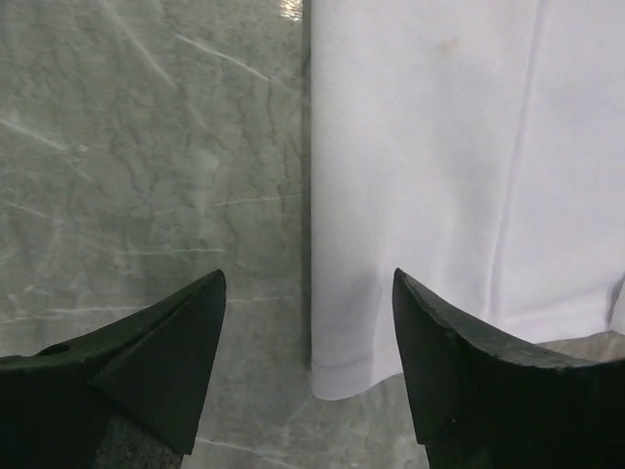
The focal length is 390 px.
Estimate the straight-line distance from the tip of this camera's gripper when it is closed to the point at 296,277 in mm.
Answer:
10

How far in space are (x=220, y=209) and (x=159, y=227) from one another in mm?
22

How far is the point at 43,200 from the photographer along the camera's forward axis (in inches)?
4.94

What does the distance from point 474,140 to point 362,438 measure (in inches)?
6.30

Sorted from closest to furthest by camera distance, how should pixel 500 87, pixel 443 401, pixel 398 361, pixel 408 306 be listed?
pixel 443 401 → pixel 408 306 → pixel 500 87 → pixel 398 361

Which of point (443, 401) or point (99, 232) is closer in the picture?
point (443, 401)

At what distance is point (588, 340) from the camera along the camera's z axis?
226mm

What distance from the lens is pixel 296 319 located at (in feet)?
0.545

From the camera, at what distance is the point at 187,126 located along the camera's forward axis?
0.128 meters

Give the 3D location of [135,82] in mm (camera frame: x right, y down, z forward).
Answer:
(-58, -47, 119)

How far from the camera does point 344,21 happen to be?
0.129 meters

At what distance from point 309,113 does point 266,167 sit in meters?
0.024

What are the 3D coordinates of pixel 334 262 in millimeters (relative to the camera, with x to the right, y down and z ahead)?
(6, 12, 159)

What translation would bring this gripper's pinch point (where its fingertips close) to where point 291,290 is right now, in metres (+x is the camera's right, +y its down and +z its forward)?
(-0.007, 0.006, 0.011)

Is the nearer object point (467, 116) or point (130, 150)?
point (130, 150)

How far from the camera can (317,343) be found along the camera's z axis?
17.0 centimetres

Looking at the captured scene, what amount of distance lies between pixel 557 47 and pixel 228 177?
14.1 cm

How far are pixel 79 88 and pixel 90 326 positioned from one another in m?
0.086

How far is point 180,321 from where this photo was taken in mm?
101

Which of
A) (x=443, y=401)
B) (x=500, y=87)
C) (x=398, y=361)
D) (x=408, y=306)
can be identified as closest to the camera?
(x=443, y=401)

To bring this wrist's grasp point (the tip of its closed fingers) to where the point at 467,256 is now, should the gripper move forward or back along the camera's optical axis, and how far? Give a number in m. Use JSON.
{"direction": "forward", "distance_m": 0.029}

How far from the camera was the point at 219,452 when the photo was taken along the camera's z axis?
18.2cm

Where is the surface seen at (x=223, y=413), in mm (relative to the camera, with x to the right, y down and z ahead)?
(-44, 82, 174)

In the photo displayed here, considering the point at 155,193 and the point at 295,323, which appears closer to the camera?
the point at 155,193

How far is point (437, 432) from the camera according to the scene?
0.293 feet

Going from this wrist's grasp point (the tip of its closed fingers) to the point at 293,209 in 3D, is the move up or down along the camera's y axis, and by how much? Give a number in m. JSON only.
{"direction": "up", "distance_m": 0.027}

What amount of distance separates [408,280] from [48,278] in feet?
0.414
